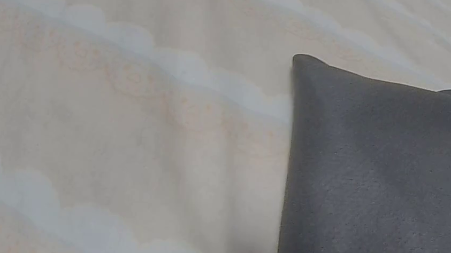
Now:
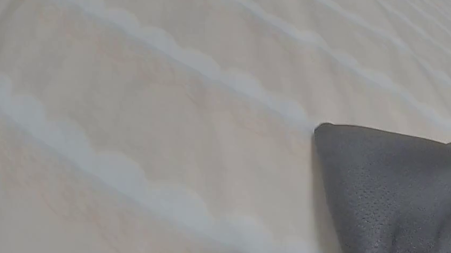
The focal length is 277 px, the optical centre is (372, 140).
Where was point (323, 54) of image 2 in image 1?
out of view
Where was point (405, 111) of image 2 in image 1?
[321, 36]
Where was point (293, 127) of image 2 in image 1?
[132, 57]
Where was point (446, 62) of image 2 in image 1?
out of view
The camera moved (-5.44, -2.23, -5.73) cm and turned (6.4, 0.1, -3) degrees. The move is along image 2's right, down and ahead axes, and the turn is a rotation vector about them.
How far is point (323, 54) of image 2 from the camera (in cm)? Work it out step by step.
In image 1: out of view, so can't triangulate
Depth by eye ≈ 20.2 cm
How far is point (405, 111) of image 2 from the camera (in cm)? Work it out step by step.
In image 1: (321, 36)
Lens distortion: too large to triangulate
Depth by eye ≈ 22.0 cm
